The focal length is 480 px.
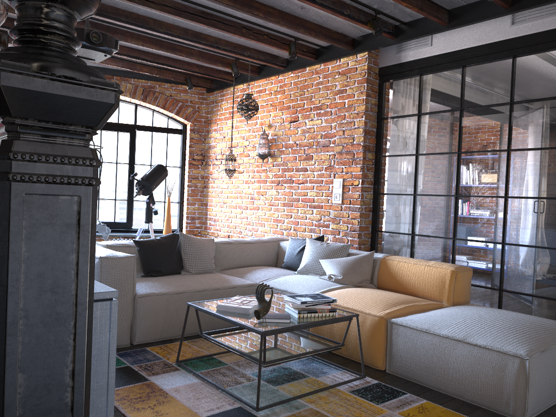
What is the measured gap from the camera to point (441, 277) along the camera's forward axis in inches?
144

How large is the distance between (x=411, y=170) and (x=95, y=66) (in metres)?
4.36

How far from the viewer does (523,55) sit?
3.78 m

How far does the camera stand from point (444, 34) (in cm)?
427

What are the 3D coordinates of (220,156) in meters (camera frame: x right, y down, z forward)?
(-0.80, -0.77, 6.68)

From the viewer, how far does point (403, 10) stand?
4054 millimetres

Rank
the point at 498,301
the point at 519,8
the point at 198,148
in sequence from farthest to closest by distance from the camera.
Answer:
the point at 198,148 > the point at 498,301 > the point at 519,8

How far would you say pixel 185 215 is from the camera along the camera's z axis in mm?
6981

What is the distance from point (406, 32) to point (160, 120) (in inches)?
1621

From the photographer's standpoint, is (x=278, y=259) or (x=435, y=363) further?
(x=278, y=259)

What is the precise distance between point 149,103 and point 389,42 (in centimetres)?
354

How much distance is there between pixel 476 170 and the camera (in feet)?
13.3

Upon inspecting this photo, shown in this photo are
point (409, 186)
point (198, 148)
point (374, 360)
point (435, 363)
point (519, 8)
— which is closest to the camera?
point (435, 363)

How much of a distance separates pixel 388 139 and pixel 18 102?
4.32 meters

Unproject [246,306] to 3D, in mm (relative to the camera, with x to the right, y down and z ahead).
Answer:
(-190, 566, 2873)

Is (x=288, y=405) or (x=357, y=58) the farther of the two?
(x=357, y=58)

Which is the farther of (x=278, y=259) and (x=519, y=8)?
(x=278, y=259)

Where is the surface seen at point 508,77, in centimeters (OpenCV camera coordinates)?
(185, -107, 387)

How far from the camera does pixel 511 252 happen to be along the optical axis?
3.82 meters

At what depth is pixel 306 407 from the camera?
2511mm

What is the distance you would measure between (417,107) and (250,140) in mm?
2348

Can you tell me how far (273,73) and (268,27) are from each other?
1.15 metres

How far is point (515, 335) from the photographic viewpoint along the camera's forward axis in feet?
8.96
